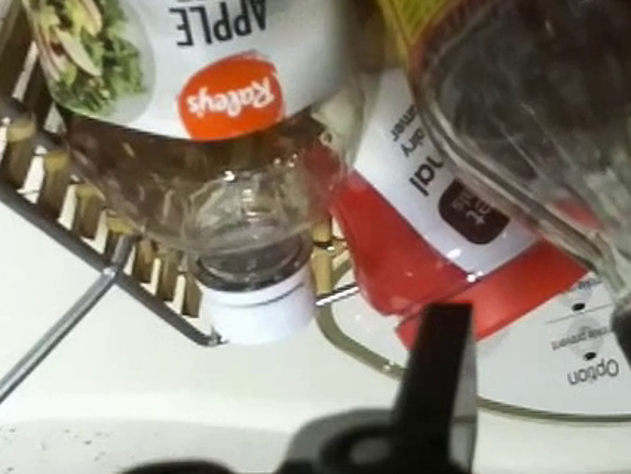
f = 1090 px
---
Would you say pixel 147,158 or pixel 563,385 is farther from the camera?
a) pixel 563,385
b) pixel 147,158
a
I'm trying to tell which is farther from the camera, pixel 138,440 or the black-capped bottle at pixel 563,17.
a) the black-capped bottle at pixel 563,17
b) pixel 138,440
b
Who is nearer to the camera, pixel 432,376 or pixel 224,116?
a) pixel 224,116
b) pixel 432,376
b
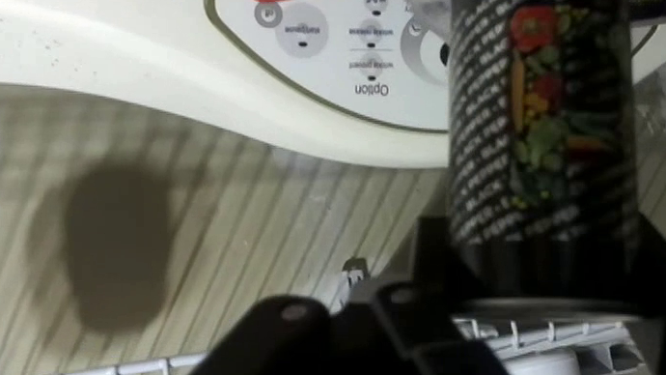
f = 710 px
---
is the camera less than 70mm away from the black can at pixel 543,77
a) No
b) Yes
a
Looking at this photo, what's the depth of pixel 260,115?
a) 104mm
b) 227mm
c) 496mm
c
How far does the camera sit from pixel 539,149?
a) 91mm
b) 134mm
b
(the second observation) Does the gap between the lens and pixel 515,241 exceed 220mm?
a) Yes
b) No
b
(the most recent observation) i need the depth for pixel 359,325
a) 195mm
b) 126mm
b
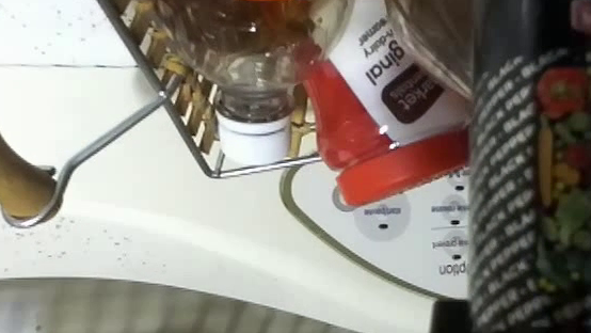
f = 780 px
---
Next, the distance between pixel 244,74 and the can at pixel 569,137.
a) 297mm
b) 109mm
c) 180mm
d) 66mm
c
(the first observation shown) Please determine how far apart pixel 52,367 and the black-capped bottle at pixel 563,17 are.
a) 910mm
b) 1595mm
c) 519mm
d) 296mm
d
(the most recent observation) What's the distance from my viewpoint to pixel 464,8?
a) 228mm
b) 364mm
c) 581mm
a
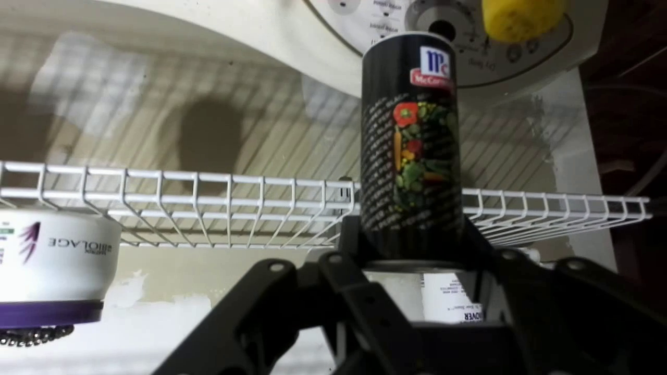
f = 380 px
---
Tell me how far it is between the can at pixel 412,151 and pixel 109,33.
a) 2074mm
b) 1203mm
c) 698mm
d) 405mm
c
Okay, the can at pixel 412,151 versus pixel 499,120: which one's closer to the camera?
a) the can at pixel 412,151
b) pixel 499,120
a
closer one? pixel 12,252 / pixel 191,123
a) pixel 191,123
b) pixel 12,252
b
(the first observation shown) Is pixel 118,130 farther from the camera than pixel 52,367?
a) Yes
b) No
b
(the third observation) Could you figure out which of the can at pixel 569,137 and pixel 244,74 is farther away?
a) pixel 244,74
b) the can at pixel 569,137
a
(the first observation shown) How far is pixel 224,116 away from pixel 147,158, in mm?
25mm.
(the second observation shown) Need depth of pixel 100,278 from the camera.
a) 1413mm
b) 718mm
b
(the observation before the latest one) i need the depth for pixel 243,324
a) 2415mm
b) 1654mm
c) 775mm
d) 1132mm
c
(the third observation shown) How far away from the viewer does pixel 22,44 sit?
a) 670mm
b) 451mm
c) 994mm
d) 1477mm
b
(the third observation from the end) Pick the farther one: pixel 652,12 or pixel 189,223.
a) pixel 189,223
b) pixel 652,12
a
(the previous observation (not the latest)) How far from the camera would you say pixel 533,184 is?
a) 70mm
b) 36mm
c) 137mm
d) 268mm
c
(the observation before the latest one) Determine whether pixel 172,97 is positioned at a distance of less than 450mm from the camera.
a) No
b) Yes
b
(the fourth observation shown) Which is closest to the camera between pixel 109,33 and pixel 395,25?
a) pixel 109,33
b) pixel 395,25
b
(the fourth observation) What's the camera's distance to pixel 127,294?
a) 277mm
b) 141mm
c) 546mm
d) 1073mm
c
